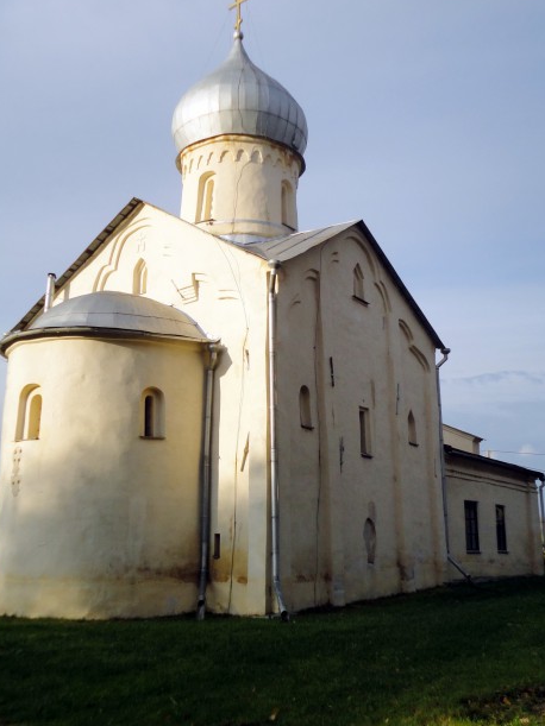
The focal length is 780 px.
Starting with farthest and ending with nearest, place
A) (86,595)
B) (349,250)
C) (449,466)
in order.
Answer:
(449,466)
(349,250)
(86,595)

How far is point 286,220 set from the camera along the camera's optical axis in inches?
773

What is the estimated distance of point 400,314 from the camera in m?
19.2

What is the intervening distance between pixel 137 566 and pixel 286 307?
203 inches

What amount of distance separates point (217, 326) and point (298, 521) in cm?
383

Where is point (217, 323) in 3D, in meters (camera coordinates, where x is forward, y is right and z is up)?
(14.41, -1.03, 0.73)

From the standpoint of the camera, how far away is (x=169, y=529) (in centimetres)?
1299

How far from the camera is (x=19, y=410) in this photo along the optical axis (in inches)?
530

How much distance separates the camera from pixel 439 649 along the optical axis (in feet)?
31.5

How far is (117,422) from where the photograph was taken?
12.9m

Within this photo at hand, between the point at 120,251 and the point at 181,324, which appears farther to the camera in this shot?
the point at 120,251

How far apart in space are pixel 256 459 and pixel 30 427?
3976 mm

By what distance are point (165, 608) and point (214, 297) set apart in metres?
5.61

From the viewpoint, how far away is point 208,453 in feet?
44.9

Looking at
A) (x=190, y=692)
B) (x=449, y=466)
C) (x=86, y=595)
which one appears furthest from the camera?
(x=449, y=466)

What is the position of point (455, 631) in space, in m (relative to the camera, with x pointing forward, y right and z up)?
(10.99, 2.55, -3.75)

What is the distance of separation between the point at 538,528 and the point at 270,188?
46.1ft

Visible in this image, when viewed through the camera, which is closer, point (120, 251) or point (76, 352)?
point (76, 352)

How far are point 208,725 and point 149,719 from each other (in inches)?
20.7

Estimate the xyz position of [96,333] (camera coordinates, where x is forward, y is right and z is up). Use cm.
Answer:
(1307, -297, 50)

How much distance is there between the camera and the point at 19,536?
1267 cm

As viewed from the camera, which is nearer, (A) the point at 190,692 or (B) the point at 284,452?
(A) the point at 190,692

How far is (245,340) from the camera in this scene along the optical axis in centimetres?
1383
